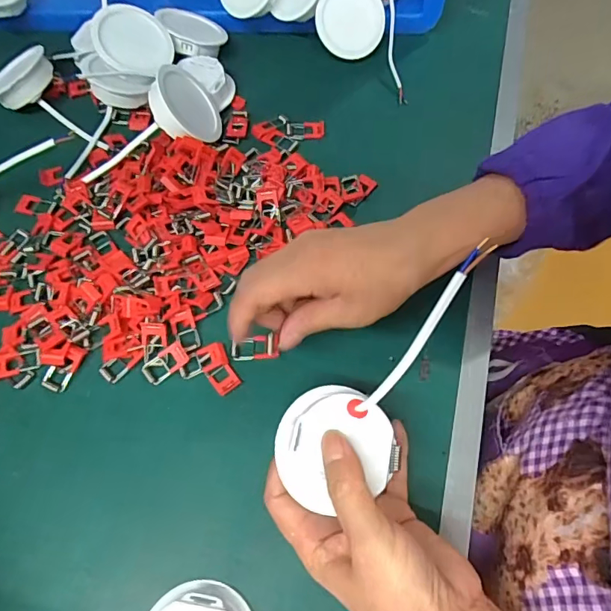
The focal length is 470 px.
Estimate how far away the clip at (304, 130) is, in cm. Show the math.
Edges: (287, 132), (325, 130)
True size ~ 3.7 cm
Apparent size = sqrt((325 - 287)**2 + (132 - 130)**2) = 38 px
Depth = focal length * true size / apparent size = 470 * 3.7 / 38 = 45.8 cm
